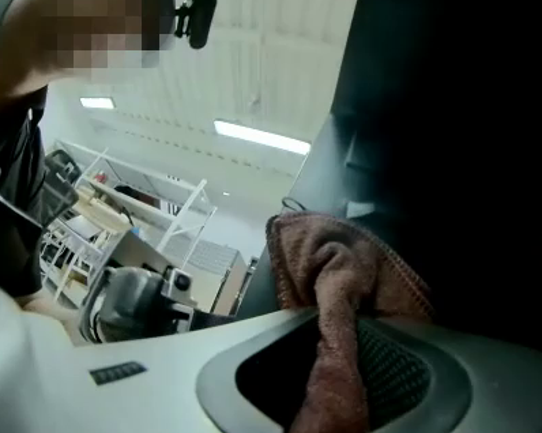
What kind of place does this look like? An indoor workshop or lab
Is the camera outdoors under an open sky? No
Let me check the distance from the reddish-brown cloth located at (337, 285) to the spot at (202, 209). (Unit: m) 2.88 m.
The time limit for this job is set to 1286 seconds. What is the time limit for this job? 1286 seconds
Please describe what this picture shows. A tilted view of an indoor workspace shows a brown cloth hanging into a dark opening in a pale surface, with white shelving, dark equipment and ceiling lights behind it and a partly blurred person at the upper left.
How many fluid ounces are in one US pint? 16 fluid ounces
